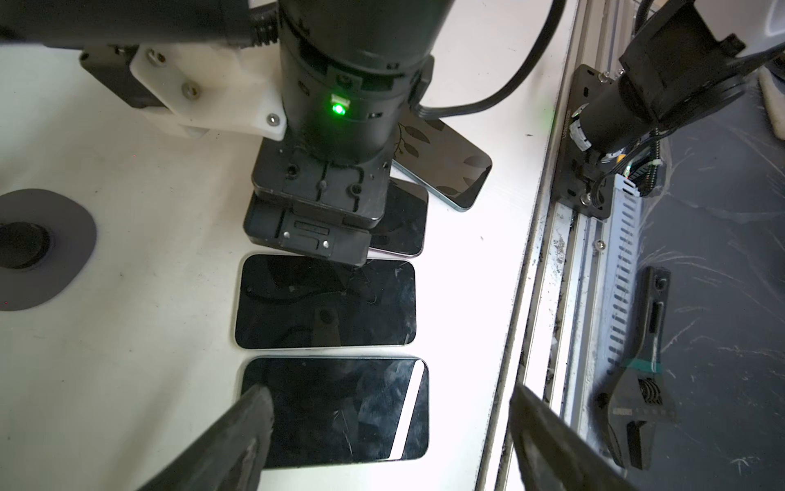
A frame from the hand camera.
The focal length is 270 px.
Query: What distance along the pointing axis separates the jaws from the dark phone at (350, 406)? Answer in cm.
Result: Around 7.7 cm to go.
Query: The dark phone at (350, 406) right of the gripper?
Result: No.
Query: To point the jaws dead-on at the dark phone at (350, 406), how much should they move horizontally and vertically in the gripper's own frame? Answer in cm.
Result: The gripper should go 3.1 cm left and 11.3 cm down.
